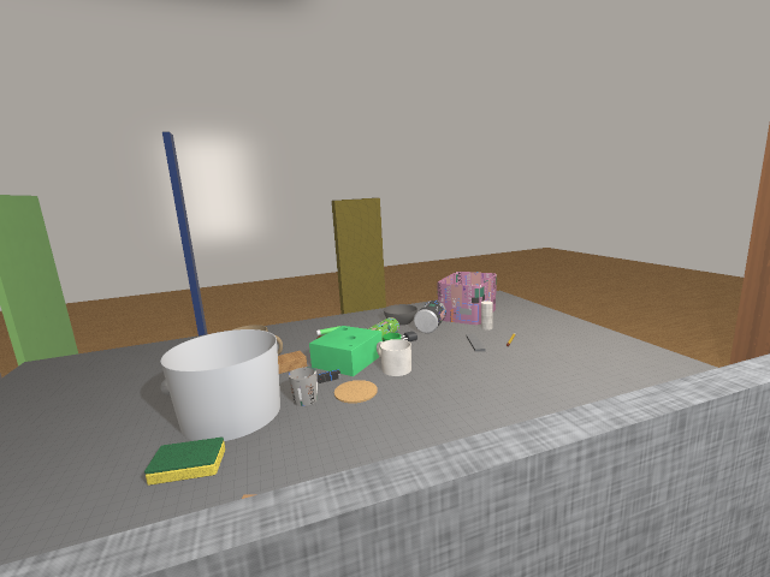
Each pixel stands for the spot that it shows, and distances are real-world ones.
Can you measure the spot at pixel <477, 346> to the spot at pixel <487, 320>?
6.2 in
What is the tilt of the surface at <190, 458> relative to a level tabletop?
1°
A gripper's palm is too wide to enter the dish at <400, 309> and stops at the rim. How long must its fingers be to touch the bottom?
1.4 in
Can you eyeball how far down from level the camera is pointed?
14°
